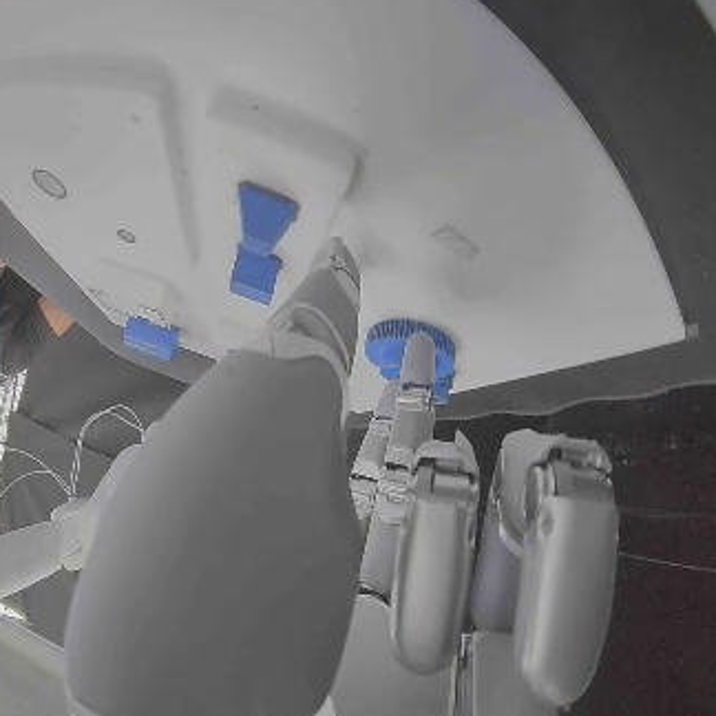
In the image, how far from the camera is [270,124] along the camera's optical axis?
88mm

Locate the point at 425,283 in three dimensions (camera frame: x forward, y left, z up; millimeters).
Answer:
(152, -35, 30)

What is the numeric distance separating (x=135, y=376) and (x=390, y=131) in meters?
1.25

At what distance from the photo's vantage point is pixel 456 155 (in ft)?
0.30

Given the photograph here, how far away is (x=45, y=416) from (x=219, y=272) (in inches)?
61.63

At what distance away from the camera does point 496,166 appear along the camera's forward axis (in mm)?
90

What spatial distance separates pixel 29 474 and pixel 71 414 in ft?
1.17

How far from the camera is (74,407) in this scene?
3.003 feet

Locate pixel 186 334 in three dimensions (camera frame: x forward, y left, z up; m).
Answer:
(0.303, 0.193, 0.026)

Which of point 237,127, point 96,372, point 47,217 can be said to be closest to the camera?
point 237,127

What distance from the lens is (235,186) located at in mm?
105

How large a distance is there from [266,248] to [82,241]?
0.17m

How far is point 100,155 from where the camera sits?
0.09 meters

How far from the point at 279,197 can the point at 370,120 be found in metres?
0.04

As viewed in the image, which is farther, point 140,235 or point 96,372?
point 96,372

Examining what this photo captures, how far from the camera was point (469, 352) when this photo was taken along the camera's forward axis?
0.20 m

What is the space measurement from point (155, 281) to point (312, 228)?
0.506ft

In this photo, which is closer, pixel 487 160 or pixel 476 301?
pixel 487 160

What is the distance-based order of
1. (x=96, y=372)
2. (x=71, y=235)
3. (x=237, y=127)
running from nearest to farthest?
(x=237, y=127) → (x=71, y=235) → (x=96, y=372)

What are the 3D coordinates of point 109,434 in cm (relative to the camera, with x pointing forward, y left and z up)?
(96.1, 106.1, -23.4)

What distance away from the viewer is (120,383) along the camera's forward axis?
3.123 feet

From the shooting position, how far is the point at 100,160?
8.8cm
